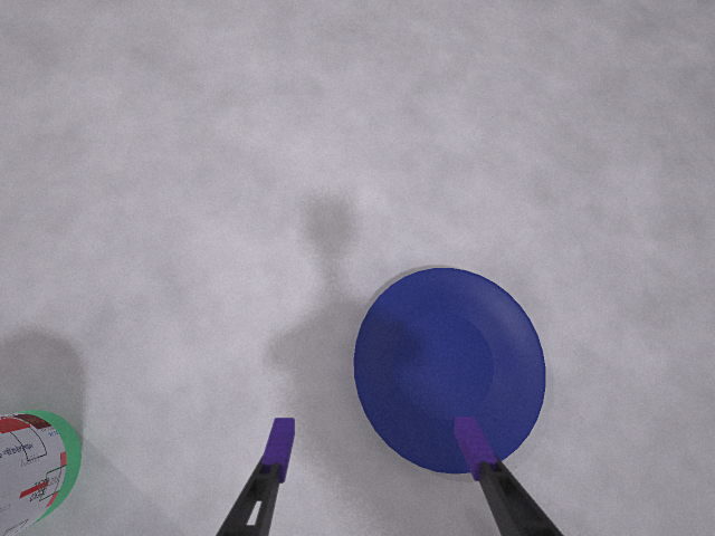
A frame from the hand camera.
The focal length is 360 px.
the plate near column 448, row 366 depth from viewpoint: 27.4 cm
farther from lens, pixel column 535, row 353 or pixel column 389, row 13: pixel column 389, row 13
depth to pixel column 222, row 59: 32.1 cm
